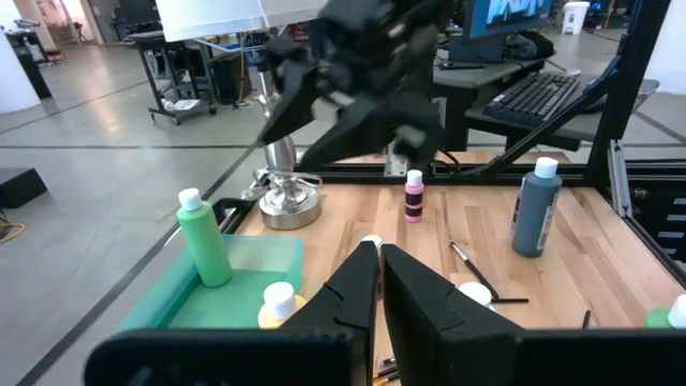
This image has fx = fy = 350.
Prompt: Judging by the image, how wide do you think the green bottle at (204,240) is (cm)? Roughly is fine. Just the number.
Response: 4

